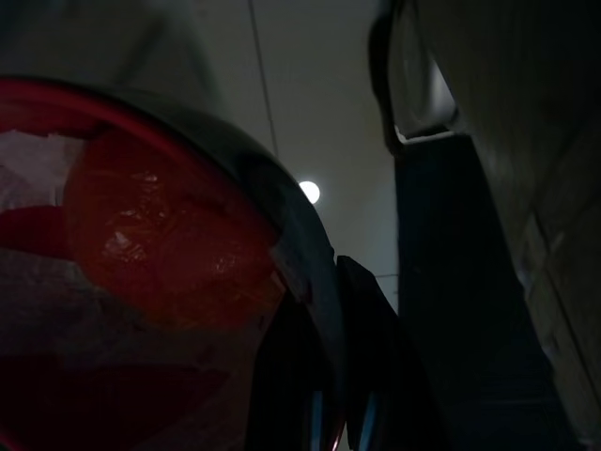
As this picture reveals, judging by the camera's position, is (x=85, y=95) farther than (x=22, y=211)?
No

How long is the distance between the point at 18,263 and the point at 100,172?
2.49 inches

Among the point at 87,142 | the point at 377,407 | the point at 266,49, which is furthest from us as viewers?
the point at 266,49

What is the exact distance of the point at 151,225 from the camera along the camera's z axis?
14.2 centimetres

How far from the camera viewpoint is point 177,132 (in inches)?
2.65

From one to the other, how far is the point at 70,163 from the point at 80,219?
2.3 cm

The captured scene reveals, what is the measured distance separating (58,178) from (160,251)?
4.9 cm

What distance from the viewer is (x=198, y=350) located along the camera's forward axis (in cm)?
16.0

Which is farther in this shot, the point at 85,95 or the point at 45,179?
the point at 45,179

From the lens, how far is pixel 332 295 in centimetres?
7.5

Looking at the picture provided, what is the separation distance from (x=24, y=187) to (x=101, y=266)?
42mm

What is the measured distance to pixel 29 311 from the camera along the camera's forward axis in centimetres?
15.9

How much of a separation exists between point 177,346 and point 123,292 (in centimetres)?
3.3

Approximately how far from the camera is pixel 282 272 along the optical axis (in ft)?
0.228

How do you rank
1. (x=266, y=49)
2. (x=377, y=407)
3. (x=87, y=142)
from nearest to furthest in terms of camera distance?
(x=377, y=407), (x=87, y=142), (x=266, y=49)

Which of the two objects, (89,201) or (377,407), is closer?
(377,407)

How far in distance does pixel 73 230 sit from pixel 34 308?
0.132 ft

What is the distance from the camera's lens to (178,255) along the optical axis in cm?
14.2

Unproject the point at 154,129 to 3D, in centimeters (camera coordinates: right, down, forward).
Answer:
(-2.6, -1.7, 6.7)

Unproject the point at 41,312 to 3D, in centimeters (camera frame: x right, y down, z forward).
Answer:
(-11.3, 3.7, 16.2)

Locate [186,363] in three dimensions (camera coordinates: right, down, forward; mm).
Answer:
(-49, 58, 159)

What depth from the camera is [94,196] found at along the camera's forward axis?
5.64 inches

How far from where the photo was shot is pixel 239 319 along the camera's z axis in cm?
14.9
